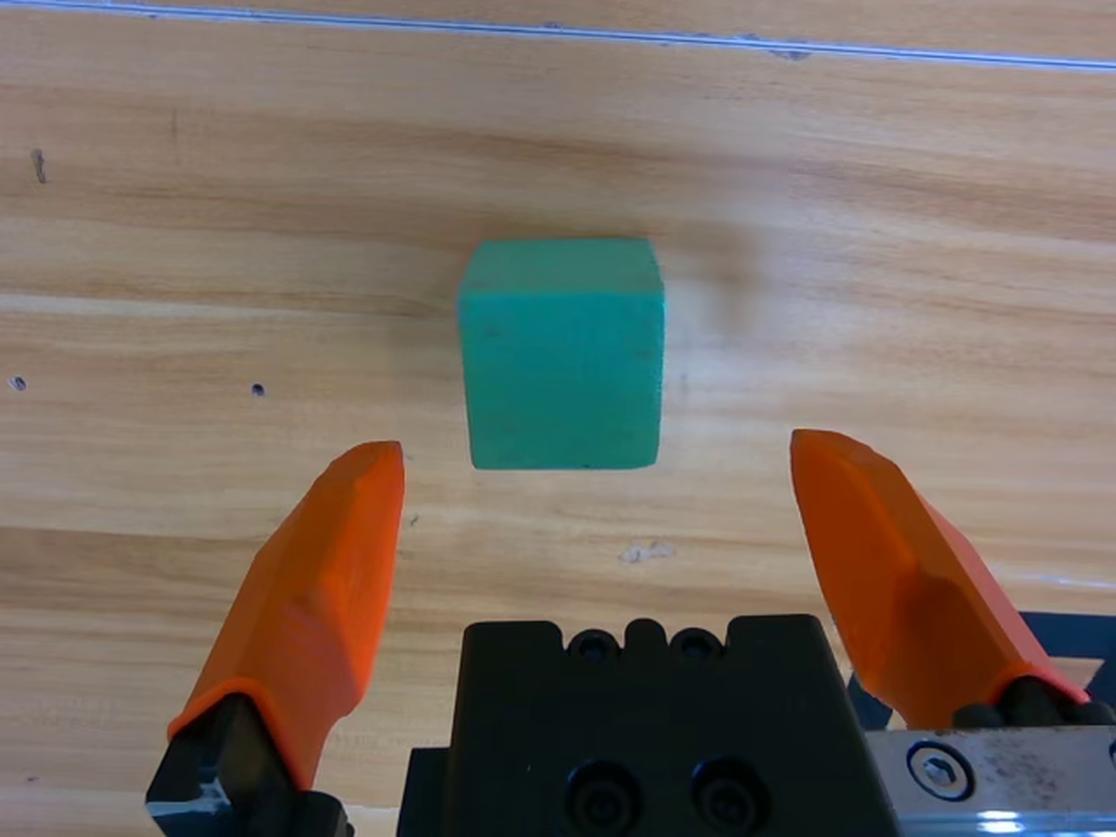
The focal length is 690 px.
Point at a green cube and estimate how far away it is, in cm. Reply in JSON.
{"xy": [564, 353], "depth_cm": 13.6}
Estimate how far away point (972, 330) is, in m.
0.173
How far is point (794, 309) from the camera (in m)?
0.172
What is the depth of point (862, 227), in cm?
16.2
